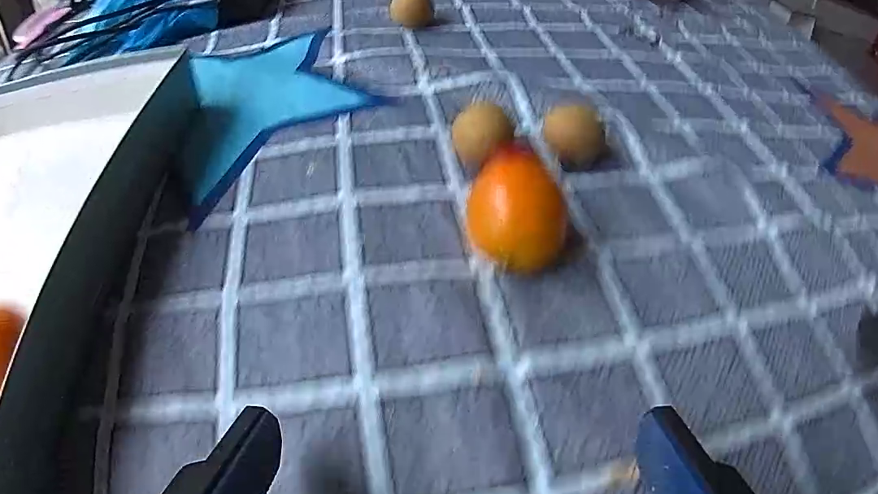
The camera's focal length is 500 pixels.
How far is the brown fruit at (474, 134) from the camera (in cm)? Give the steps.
Actual size ≈ 2.6 cm
Opposite edges: (455, 151), (504, 110)
Apparent size = √((504 − 455)² + (151 − 110)²) = 64 px
Distance = focal length × actual size / apparent size = 500 × 2.6 / 64 = 20.3 cm
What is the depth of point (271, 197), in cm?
18.5
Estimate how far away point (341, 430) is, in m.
0.130
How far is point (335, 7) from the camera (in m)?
0.306
